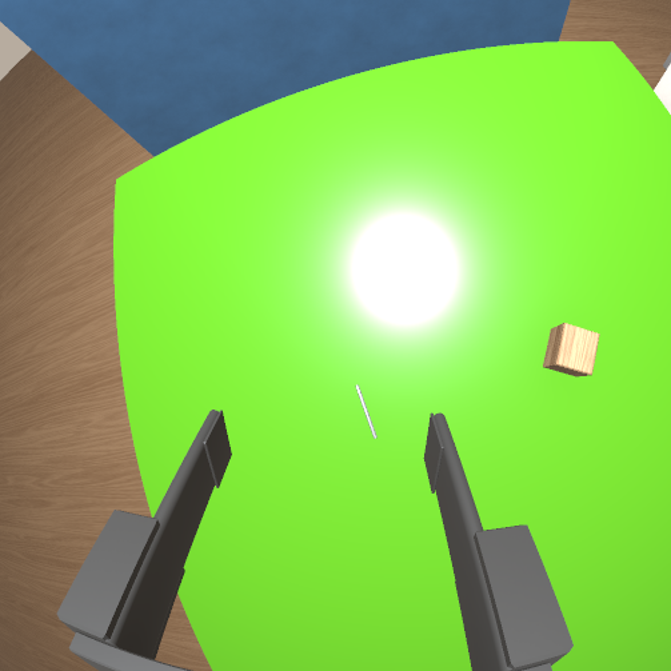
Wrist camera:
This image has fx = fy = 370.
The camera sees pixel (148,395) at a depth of 14.5 in.
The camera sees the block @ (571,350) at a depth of 10.0 in.
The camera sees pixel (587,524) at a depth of 10.1 in.
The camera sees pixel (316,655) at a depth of 11.4 in.
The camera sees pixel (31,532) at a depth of 50.2 in.
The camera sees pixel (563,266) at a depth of 11.7 in.
